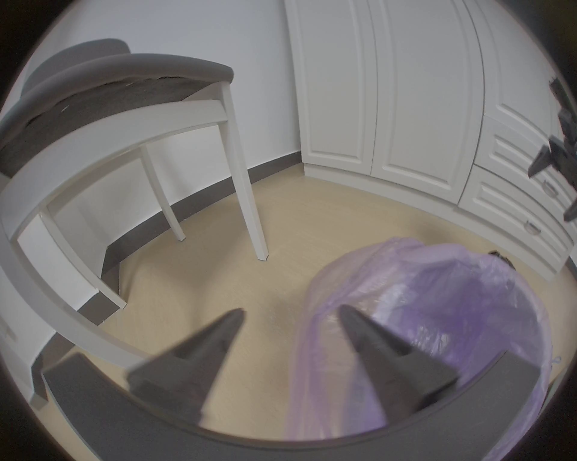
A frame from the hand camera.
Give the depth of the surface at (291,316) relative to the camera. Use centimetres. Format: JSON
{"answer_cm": 30.5}
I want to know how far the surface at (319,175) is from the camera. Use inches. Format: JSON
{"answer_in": 33.2}
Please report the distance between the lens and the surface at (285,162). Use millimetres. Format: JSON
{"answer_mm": 1025}
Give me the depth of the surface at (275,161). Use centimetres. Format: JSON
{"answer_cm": 95.8}
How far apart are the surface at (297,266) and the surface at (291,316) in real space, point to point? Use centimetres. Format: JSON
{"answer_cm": 13.4}
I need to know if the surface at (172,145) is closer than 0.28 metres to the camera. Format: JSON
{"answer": false}
